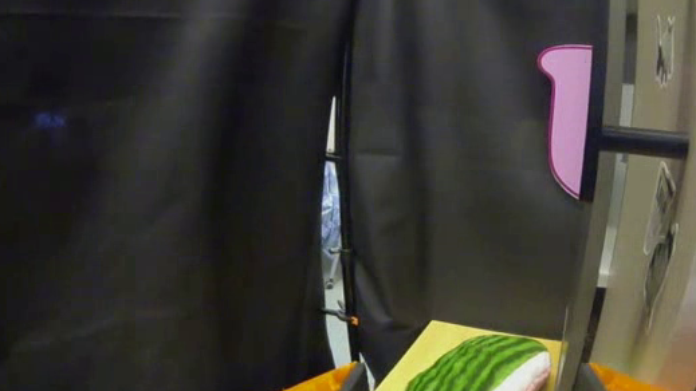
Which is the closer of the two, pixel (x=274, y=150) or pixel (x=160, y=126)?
pixel (x=160, y=126)
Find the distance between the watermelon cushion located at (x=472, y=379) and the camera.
roughly 45.9 centimetres
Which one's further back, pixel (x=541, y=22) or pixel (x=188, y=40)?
pixel (x=541, y=22)
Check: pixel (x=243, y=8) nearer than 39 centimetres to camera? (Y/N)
N
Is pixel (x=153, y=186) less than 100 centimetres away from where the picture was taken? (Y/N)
Y
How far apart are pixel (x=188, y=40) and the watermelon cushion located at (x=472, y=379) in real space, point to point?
roughly 60.2 centimetres
